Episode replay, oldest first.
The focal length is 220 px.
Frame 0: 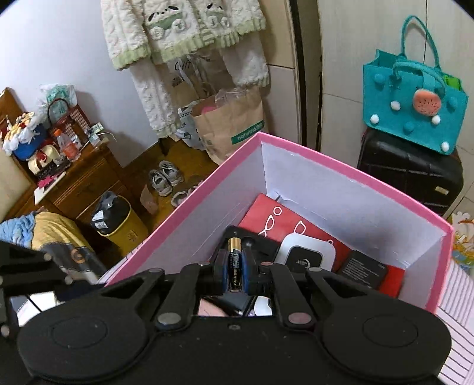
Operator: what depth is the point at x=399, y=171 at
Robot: 49.4 cm
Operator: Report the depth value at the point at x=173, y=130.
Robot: 84.2 cm
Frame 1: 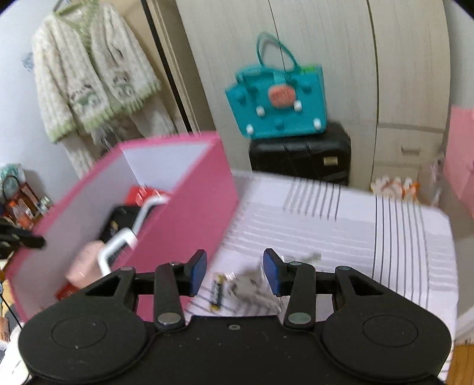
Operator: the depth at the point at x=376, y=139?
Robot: 74.4 cm
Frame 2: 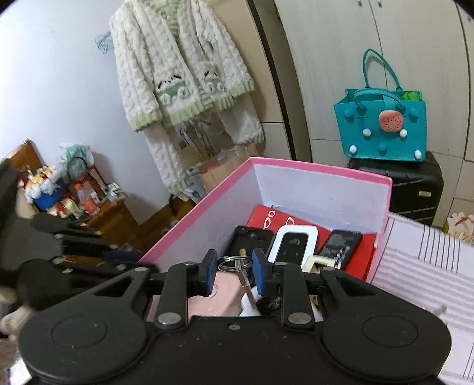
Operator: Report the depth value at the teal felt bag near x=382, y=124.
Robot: 49.8 cm
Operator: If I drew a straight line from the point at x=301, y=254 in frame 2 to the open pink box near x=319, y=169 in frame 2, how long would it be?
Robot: 11.2 cm
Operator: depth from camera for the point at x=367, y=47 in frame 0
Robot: 46.0 cm
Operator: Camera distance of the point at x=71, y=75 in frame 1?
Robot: 59.7 cm
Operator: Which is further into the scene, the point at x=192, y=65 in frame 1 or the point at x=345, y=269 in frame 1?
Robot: the point at x=192, y=65 in frame 1
